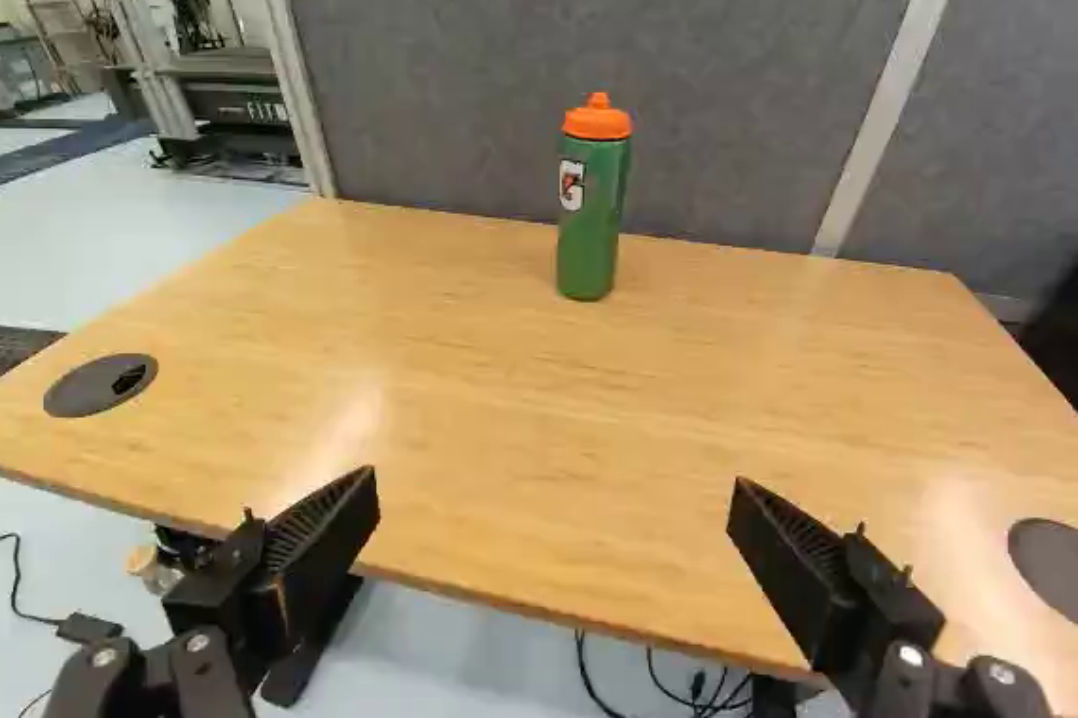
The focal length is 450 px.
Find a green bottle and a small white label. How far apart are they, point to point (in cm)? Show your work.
Green bottle: at (596, 136), depth ≈ 44.3 cm
Small white label: at (570, 170), depth ≈ 47.0 cm
Difference in the image plane ≈ 3.2 cm
Depth difference = 47.0 − 44.3 = 2.7 cm
Distance = √(difference in the image plane² + depth difference²) = √(3.2² + 2.7²) = 4.2 cm
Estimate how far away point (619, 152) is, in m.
0.46
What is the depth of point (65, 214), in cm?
233.0
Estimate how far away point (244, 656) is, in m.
0.11
